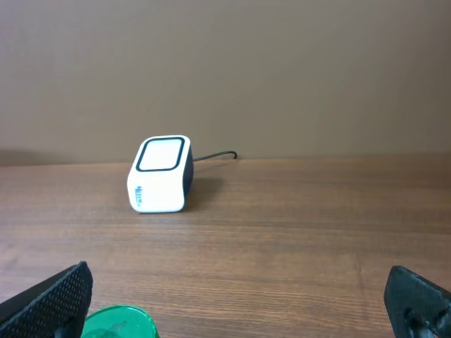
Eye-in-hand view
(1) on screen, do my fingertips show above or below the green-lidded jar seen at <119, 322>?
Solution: Above
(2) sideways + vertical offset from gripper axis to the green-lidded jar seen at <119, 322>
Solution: Left by 8.2 centimetres and down by 11.2 centimetres
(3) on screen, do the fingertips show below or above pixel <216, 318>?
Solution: Above
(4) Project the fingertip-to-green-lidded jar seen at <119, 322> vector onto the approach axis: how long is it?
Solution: 7.3 centimetres
